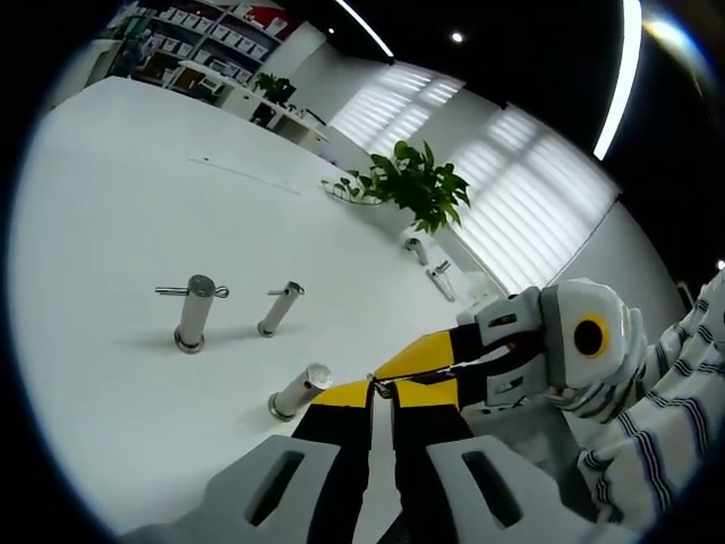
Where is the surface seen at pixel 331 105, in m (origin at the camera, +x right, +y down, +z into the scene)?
(-0.855, -3.067, 3.468)

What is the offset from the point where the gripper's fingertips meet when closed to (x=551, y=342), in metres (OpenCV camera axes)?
(0.118, -0.012, 0.018)

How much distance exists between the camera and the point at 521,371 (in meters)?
0.14

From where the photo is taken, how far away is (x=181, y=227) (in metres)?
0.20

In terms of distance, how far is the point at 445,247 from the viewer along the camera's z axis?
2413 millimetres

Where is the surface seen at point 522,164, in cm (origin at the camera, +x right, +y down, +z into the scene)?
(153.4, -119.7, 203.6)

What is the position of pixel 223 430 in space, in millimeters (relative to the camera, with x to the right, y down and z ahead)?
(-107, 105, 115)

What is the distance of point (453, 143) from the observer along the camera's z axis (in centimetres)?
243.1

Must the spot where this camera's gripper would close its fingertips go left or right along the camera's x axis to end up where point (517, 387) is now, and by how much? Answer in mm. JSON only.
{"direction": "right", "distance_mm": 91}

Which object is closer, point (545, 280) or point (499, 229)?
point (545, 280)

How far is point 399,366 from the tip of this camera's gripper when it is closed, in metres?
0.02

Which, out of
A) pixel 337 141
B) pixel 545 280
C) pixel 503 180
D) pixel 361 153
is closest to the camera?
pixel 545 280

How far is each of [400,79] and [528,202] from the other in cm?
277.9

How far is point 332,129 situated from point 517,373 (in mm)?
4189

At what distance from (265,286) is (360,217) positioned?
57.3cm

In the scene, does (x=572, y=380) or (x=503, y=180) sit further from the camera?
(x=503, y=180)

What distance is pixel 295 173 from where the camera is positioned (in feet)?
2.08

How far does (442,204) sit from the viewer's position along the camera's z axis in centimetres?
78.2

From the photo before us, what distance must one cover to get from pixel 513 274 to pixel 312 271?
2.25 metres

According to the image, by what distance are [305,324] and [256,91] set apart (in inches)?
127.34

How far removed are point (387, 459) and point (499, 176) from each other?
2.67 metres

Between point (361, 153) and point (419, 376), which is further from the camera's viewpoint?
point (361, 153)

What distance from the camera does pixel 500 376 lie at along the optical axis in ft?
0.43

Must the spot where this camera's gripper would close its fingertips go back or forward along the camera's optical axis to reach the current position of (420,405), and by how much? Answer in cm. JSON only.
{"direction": "back", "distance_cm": 3.4}

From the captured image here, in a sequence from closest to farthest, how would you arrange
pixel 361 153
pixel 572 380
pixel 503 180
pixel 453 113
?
pixel 572 380, pixel 503 180, pixel 453 113, pixel 361 153

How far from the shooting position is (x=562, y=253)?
6.069 ft

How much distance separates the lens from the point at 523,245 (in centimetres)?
205.0
